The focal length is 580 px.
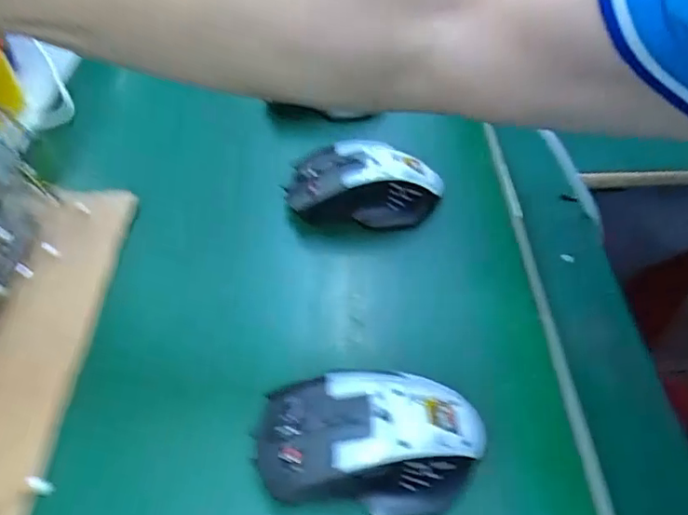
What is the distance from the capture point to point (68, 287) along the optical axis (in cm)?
39.8

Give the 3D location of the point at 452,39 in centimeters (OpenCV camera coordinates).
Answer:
(4.4, -8.8, 23.4)

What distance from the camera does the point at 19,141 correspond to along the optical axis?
15.58 inches

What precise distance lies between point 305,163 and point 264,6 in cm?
19.7

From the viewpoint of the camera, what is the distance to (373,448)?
0.27 meters

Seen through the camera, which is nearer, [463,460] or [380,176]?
[463,460]

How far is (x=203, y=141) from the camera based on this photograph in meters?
0.54

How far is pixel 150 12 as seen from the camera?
256mm

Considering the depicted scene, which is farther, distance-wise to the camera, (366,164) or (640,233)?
(640,233)

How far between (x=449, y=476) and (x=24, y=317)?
0.28m

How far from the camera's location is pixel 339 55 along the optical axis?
250 millimetres

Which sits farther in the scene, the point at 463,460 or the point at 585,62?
the point at 463,460

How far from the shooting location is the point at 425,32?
23.8cm

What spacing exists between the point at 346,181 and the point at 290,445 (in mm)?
196

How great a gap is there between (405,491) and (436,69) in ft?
0.64

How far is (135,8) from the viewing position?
256mm

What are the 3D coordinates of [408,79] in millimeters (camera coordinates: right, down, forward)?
(28, -77, 252)

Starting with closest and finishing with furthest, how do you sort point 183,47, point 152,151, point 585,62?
1. point 585,62
2. point 183,47
3. point 152,151

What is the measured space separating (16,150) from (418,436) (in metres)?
0.32

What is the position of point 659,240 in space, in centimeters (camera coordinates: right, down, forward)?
(28.4, -1.5, 51.2)

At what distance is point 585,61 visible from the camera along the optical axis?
0.22m

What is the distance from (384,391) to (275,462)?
6.4 centimetres

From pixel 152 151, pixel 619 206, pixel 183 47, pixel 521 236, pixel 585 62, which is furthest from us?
pixel 152 151
